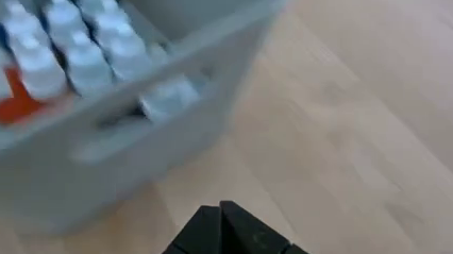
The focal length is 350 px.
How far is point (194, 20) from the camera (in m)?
0.175
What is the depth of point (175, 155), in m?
0.156
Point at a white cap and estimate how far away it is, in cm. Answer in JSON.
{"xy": [64, 21], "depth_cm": 15.5}
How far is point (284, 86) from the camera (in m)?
0.195
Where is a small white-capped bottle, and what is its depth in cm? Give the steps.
Position in the image: (90, 73)
Edge pixels: (68, 72), (104, 55)
Span in the image = √((104 - 68)² + (72 - 55)²) = 40 px
Actual span ≈ 1.7 cm
Depth = focal length · actual span / span in the image = 350 · 1.7 / 40 = 14.9 cm
